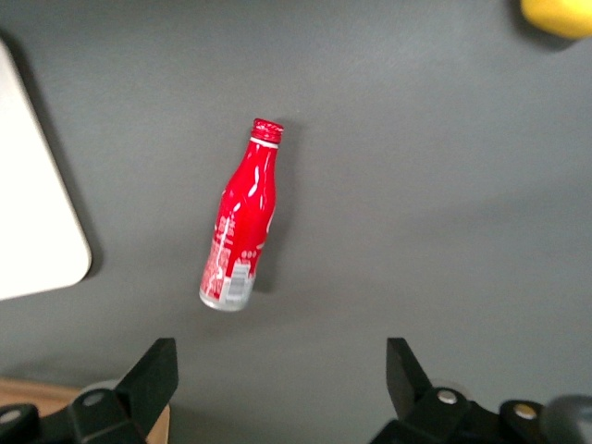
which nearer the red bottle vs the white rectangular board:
red bottle
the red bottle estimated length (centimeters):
18.6
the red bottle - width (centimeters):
4.9
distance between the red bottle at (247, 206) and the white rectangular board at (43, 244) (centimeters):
23.6
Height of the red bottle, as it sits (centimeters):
4.5
